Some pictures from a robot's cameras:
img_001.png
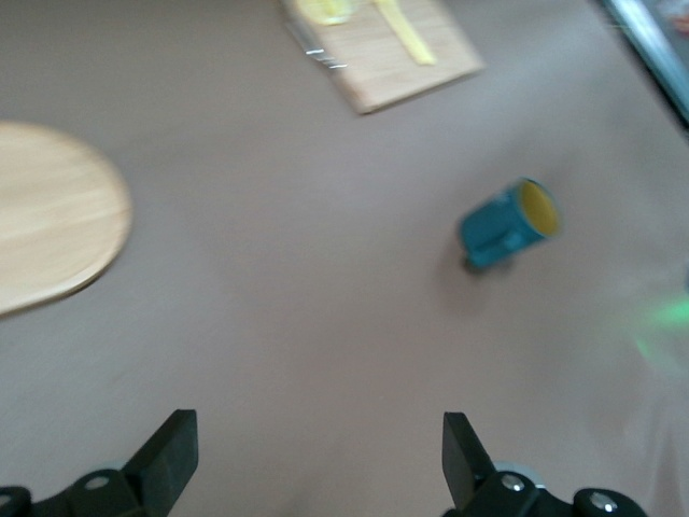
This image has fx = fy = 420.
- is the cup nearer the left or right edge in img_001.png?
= right
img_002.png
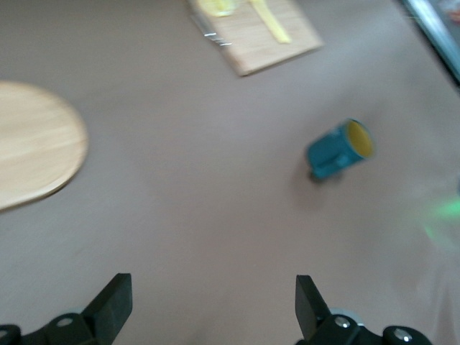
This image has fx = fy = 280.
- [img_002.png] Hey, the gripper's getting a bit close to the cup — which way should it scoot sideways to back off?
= left
